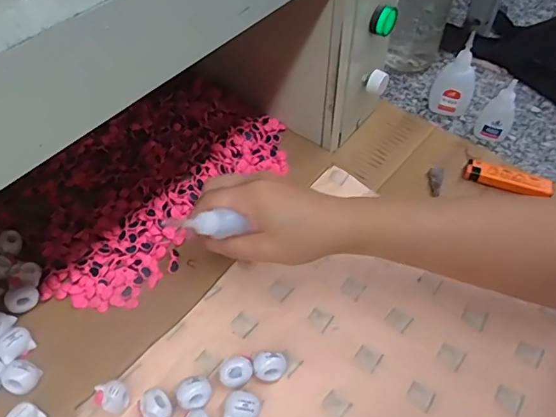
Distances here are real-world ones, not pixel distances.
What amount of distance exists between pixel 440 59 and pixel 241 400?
0.503m

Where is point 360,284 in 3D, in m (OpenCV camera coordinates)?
(0.070, 0.064, 0.429)

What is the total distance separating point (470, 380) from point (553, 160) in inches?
10.85

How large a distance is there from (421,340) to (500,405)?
6.6 centimetres

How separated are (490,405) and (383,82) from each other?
0.294m

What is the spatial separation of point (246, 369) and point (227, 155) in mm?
215

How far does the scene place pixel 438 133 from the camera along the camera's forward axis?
1.806 ft

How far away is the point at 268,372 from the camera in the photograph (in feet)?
1.218

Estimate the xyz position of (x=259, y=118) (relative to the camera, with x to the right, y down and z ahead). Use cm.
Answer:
(-2.2, -10.1, 53.4)

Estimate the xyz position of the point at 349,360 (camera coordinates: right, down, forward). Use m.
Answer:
(0.055, 0.118, 0.398)

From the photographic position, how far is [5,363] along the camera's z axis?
0.358 metres

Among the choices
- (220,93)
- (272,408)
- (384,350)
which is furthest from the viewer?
(220,93)

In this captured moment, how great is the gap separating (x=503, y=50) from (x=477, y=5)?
111mm

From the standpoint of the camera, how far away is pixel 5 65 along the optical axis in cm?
18.3

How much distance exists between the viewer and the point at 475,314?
41.2 centimetres

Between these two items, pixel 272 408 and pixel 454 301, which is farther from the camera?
pixel 454 301

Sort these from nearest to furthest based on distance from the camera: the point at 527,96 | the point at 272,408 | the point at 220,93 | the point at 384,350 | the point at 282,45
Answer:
the point at 272,408
the point at 384,350
the point at 282,45
the point at 220,93
the point at 527,96

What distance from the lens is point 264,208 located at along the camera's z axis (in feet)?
1.162

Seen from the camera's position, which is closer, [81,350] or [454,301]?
[81,350]

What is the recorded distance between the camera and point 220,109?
51.9 cm

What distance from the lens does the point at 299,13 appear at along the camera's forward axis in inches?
16.51

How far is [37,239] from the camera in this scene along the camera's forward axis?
1.414ft

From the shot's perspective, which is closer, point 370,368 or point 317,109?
point 370,368
